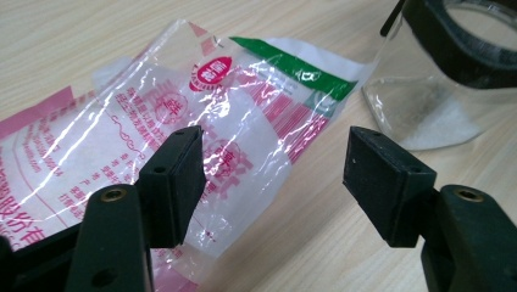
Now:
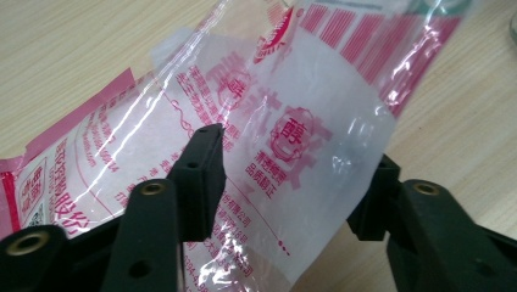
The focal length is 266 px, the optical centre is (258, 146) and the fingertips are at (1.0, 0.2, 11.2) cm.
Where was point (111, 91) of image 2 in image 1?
[50, 106]
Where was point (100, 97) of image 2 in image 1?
[38, 111]
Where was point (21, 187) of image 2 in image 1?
out of view
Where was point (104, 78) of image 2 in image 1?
[31, 87]
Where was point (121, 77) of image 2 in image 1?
[60, 93]
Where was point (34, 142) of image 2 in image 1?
out of view
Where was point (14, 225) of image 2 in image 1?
out of view
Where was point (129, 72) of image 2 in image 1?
[69, 90]
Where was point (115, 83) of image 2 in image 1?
[53, 98]
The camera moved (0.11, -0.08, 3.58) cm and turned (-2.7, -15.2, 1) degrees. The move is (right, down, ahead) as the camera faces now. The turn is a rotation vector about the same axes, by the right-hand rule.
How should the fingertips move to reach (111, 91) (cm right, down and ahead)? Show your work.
Same point in image 1: (50, 106)
Lens distortion: small
Without the rotation = (50, 106) rotated by (2.7, 15.2, -1) degrees = (144, 102)
Disparity in x = 144 − 111 = 33 px
Pixels from centre = 144 − 258 = -114 px
Depth = (focal length × move right − pixels from centre × move ahead) / disparity = (266 × 0.11 − (-114) × 3.58) / 33 = (29.26 − (-408.12)) / 33 = 437.38 / 33 = 13.3 cm
Right of the camera = (x − centre x) × depth / focal length = (111 − 258) × 13.3 / 266 = -7.4 cm
Down from the camera = (y − centre y) × depth / focal length = (91 − 146) × 13.3 / 266 = -2.8 cm
Offset = (right, down, depth) − fingertips = (-7.4, -2.8, 13.3) − (1.0, 0.2, 11.2) = (-8.4, -3.0, 2.1) cm
Between the fingers? no
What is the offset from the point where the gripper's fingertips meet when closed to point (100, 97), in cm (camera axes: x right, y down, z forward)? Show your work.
Same point in image 1: (38, 111)
Lens distortion: small
Without the rotation = (38, 111) rotated by (2.7, 15.2, -1) degrees = (136, 107)
Disparity in x = 136 − 100 = 36 px
Pixels from centre = 136 − 258 = -122 px
Depth = (focal length × move right − pixels from centre × move ahead) / disparity = (266 × 0.11 − (-122) × 3.58) / 36 = (29.26 − (-436.76)) / 36 = 466.02 / 36 = 12.9 cm
Right of the camera = (x − centre x) × depth / focal length = (100 − 258) × 12.9 / 266 = -7.7 cm
Down from the camera = (y − centre y) × depth / focal length = (97 − 146) × 12.9 / 266 = -2.4 cm
Offset = (right, down, depth) − fingertips = (-7.7, -2.4, 12.9) − (1.0, 0.2, 11.2) = (-8.7, -2.6, 1.7) cm
Between the fingers? no
